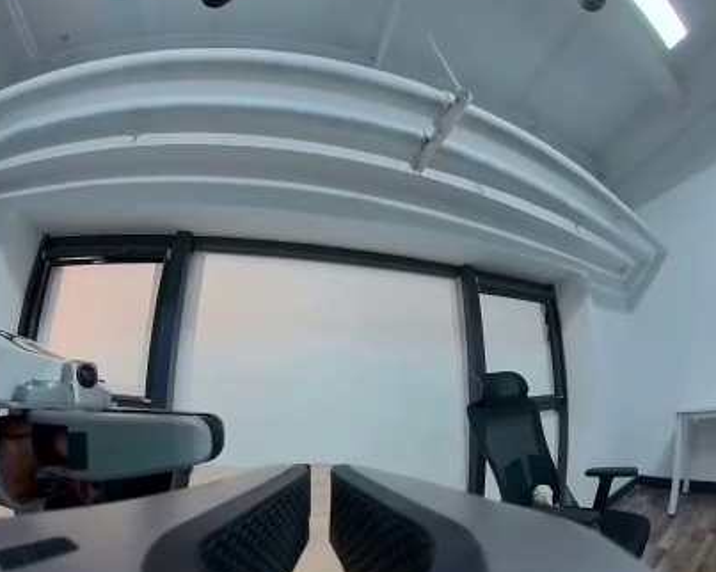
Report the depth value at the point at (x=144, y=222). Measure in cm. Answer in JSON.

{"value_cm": 108.4}

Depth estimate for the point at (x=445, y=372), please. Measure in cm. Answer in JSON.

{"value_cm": 148.4}

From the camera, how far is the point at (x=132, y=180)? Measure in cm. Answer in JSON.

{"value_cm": 98.7}

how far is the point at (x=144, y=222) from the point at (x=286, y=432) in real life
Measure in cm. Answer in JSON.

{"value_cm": 125.8}

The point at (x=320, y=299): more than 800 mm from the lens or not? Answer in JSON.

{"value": true}

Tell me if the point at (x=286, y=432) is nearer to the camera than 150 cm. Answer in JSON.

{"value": true}

